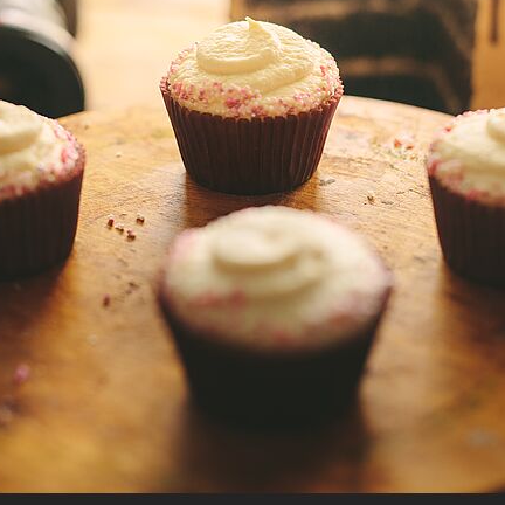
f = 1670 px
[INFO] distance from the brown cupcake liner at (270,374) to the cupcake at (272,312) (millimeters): 19
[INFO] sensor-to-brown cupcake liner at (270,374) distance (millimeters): 512
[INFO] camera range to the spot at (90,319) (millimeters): 555
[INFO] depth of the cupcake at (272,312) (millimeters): 518
